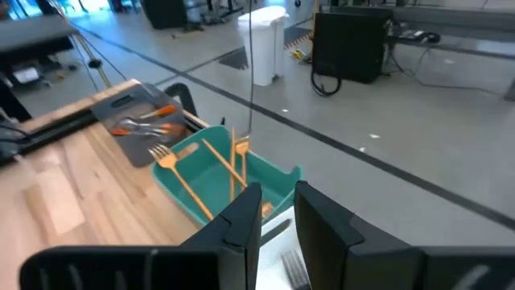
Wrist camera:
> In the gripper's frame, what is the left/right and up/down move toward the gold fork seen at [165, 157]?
left by 5.9 in, then down by 4.0 in
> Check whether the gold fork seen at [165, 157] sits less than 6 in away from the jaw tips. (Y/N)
N
